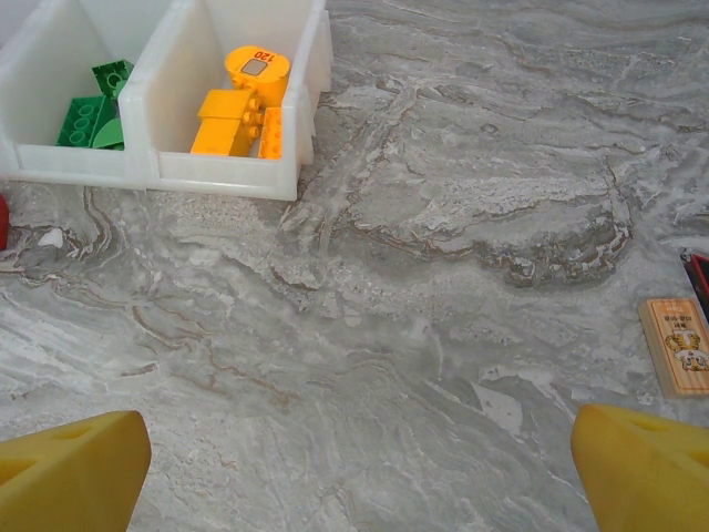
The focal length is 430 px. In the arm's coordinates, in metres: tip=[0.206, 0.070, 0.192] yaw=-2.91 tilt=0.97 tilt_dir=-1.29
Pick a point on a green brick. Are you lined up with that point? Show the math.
Green brick: pixel (90, 113)
Where the gripper would land if it went straight down: (384, 482)
Gap right in the picture ≈ -0.242 m
Gap up in the picture ≈ 0.292 m
Picture right, in the arm's axes = (cos(yaw), sin(yaw)) = (cos(-2.91), sin(-2.91)) = (-0.973, -0.230)
Picture up, in the arm's axes = (-sin(yaw), cos(yaw)) = (0.230, -0.973)
Move = gap right × picture right + gap up × picture up = -0.242 × (-0.973, -0.230) + 0.292 × (0.230, -0.973) = (0.303, -0.228) m
Target = tip + move = (0.206, 0.070) + (0.303, -0.228) = (0.509, -0.158) m
Length of the move = √(0.303² + (-0.228)²) = 0.379 m
Lined up (within 0.02 m)? 0.379 ≥ 0.02, so no
